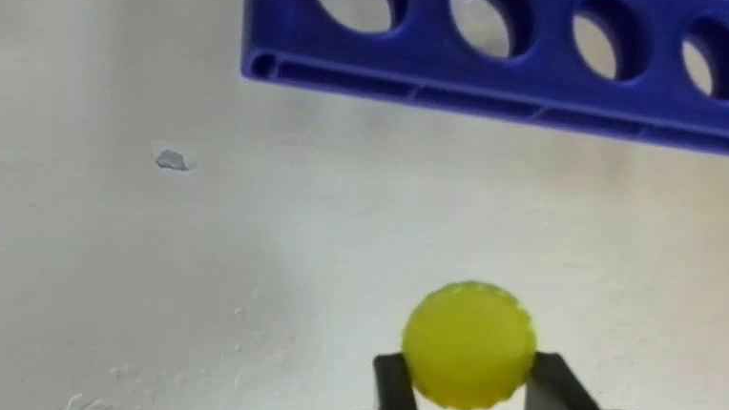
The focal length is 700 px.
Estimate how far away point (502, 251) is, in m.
0.36
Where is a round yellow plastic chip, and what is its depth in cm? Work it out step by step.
Position in the image: (467, 338)
Edge pixels: (447, 285), (492, 405)
Size in the image = √((492 - 447)² + (405 - 285)²) = 128 px
Real size ≈ 3.1 cm
Depth = focal length × real size / size in the image = 700 × 3.1 / 128 = 17.0 cm
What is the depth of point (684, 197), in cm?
41.2
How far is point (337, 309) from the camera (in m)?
0.33
